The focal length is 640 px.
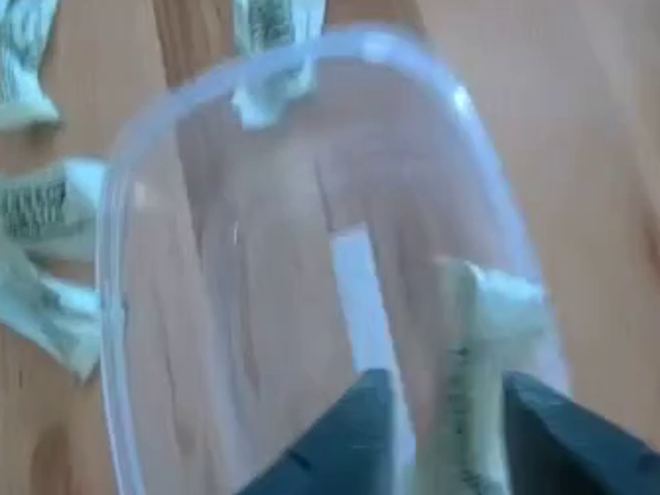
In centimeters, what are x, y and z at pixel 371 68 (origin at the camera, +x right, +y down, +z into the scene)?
(1.3, -5.4, 19.6)

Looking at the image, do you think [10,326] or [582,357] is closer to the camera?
[582,357]

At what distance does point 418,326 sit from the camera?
0.17 meters

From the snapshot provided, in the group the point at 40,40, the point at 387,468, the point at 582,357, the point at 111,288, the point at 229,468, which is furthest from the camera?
the point at 40,40

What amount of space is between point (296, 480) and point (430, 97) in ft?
0.47

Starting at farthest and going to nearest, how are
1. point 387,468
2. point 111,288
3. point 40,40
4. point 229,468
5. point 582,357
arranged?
1. point 40,40
2. point 111,288
3. point 229,468
4. point 582,357
5. point 387,468

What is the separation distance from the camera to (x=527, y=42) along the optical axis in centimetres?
18.1

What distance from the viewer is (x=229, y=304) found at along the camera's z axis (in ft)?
0.65

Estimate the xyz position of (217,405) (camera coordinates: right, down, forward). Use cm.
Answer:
(-3.3, 4.7, 19.3)

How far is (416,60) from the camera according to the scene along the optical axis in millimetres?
191

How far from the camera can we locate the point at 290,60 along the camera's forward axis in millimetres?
203

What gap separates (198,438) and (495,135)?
0.12 meters

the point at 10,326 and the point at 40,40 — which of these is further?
the point at 40,40

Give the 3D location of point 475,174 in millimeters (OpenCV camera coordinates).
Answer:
(41, -20, 178)

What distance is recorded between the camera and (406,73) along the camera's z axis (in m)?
0.19

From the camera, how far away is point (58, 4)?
0.25 m

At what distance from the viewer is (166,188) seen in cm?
21.6

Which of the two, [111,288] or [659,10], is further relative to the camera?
[111,288]

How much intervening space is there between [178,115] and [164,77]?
1.6 cm

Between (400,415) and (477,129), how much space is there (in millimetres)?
82

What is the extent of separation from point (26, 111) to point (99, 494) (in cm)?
13.1

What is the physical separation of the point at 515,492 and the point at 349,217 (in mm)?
109

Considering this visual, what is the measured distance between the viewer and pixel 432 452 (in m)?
0.16
